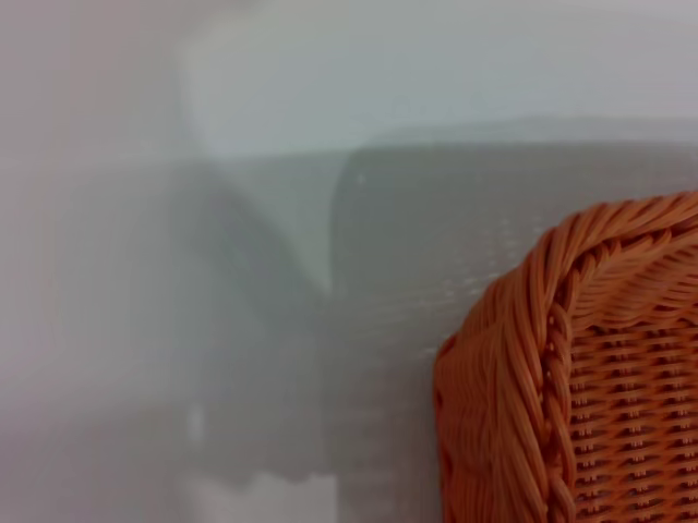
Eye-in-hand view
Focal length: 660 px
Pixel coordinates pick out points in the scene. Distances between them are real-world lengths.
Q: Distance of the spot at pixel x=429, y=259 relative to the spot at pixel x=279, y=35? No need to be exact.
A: roughly 11 centimeters
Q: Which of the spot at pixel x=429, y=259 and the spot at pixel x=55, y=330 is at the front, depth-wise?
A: the spot at pixel x=55, y=330
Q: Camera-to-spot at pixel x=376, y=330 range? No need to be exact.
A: roughly 26 centimeters
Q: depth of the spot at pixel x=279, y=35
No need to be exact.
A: roughly 26 centimeters
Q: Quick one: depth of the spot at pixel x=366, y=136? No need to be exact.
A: roughly 27 centimeters
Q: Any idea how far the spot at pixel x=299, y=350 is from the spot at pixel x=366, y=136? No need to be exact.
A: roughly 9 centimeters
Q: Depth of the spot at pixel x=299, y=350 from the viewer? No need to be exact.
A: roughly 25 centimeters
